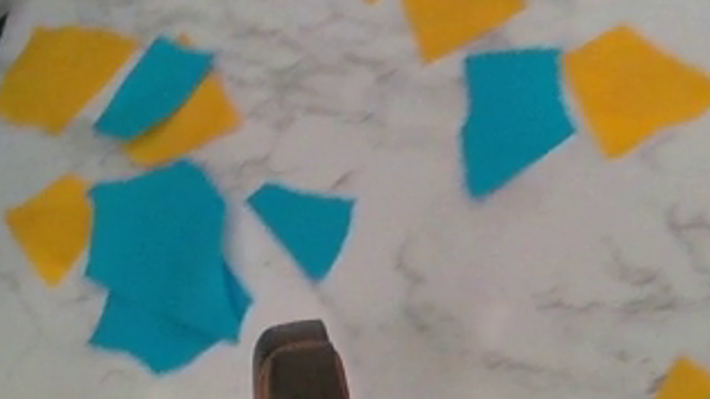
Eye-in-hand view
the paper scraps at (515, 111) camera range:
35.8cm.
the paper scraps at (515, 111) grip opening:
4.2cm.
